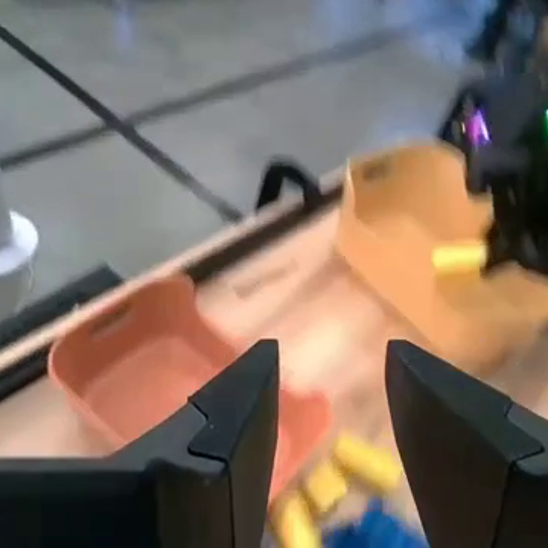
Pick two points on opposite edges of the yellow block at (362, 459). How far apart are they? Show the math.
Physical size: about 6.1 cm
Opposite edges: (336, 443), (397, 481)
Size in pixels = sqrt((397 - 336)^2 + (481 - 443)^2) = 72 px
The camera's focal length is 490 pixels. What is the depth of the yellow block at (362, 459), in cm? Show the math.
Depth = focal length * physical size / size in pixels = 490 * 6.1 / 72 = 41.5 cm
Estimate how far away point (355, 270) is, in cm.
61.8
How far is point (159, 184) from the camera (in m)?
1.955
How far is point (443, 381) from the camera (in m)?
0.082
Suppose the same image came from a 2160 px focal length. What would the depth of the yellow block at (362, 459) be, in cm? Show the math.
Depth = focal length * physical size / size in pixels = 2160 * 6.1 / 72 = 183.0 cm
